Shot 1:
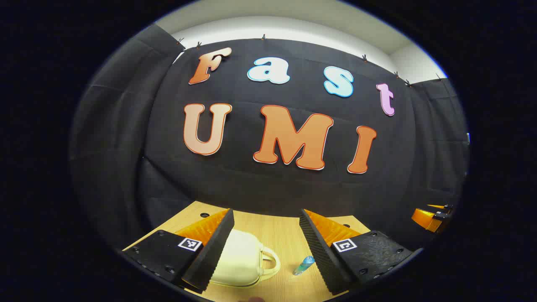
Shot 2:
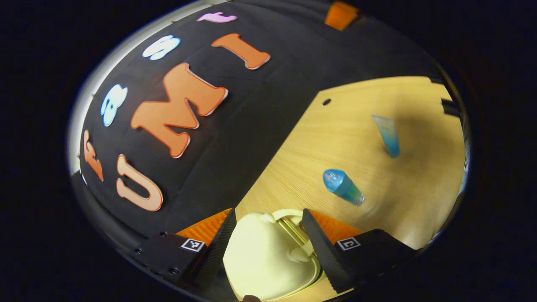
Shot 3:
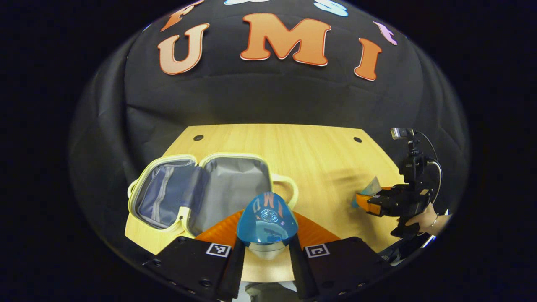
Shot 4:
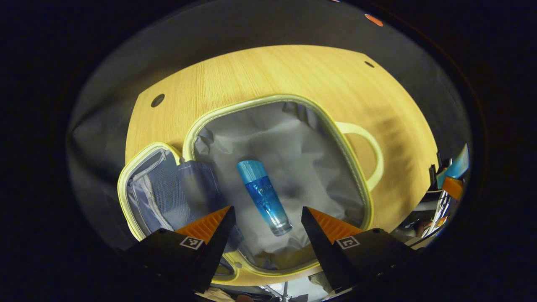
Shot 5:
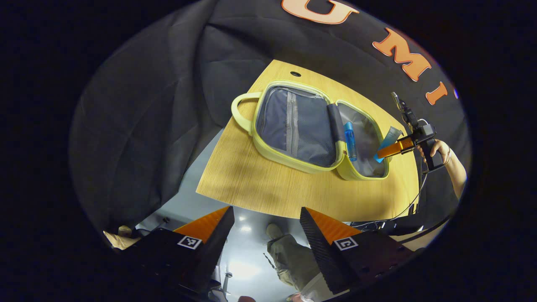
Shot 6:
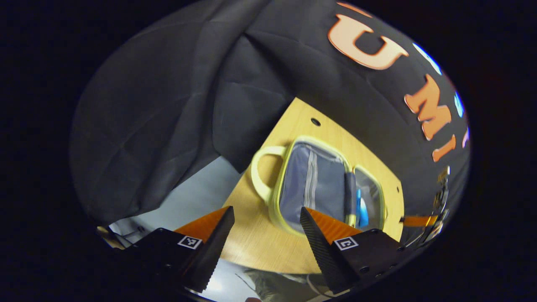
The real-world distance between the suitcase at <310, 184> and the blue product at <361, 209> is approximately 255 millimeters.
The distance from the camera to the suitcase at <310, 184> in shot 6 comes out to 321 millimeters.
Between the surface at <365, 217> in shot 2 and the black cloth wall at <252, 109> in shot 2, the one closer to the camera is the surface at <365, 217> in shot 2.
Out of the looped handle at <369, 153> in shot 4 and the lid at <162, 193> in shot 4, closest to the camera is the lid.
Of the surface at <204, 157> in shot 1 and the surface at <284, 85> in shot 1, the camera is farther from the surface at <204, 157> in shot 1.
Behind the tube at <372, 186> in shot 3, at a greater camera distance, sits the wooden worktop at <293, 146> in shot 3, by 337 millimeters.
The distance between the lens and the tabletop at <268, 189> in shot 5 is 288 millimeters.
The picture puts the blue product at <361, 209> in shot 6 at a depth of 339 millimeters.
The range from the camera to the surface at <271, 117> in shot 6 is 770 millimeters.
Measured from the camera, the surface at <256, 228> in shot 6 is 238 millimeters away.
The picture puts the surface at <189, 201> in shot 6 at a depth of 835 millimeters.
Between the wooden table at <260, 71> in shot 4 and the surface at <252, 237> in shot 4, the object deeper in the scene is the wooden table at <260, 71> in shot 4.
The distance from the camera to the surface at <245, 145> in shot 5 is 321 millimeters.
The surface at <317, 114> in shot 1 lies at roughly 634 millimeters from the camera.
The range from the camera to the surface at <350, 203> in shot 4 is 181 millimeters.
